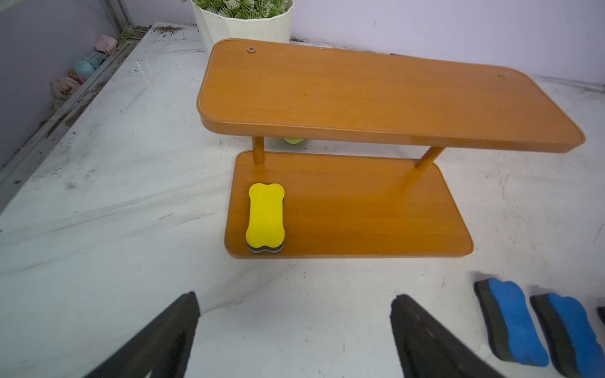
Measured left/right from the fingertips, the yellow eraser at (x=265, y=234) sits 32 millimetres to the left.
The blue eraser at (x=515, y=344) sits 197 millimetres from the camera.
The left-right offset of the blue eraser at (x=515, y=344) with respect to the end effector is 203 millimetres to the right.
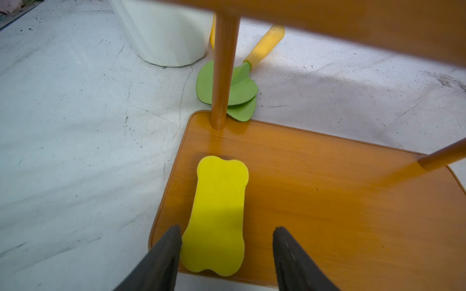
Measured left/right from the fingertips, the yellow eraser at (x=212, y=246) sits 10 millimetres to the left.
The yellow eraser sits 100 millimetres from the camera.
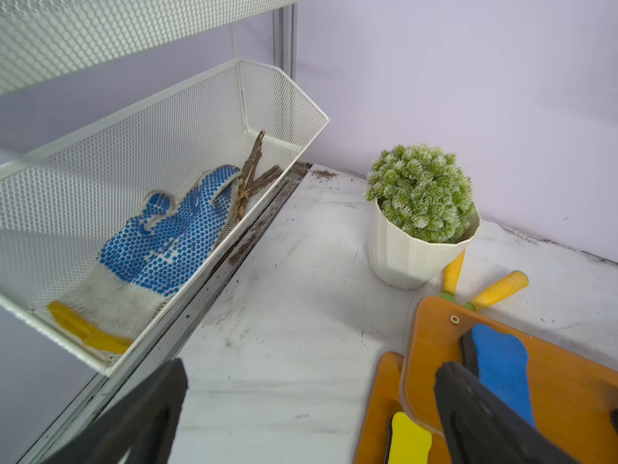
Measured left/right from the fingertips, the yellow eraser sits 98 millimetres to the right.
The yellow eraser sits 260 millimetres from the camera.
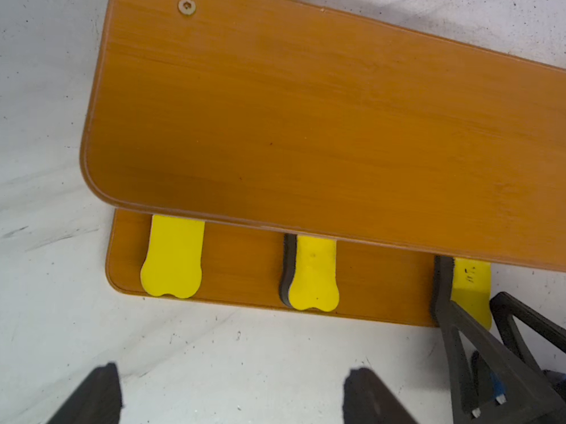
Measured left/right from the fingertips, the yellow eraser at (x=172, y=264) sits 42 millimetres to the left.
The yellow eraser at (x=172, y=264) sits 251 millimetres from the camera.
